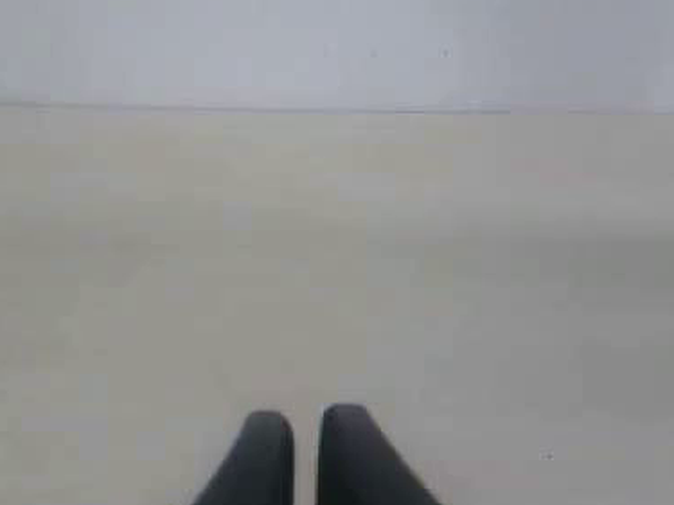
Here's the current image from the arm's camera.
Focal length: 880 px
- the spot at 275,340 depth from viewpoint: 42.8 cm
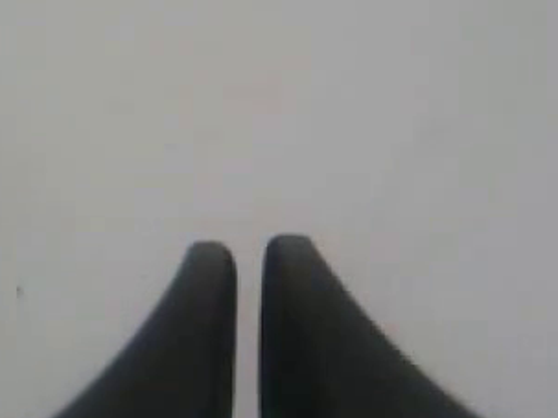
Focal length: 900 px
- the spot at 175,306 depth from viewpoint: 9.7 cm
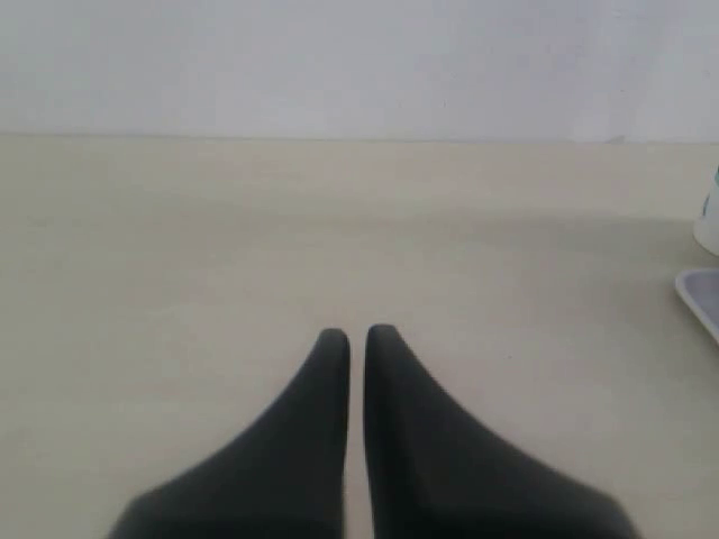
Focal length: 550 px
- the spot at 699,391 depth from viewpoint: 34.8 cm
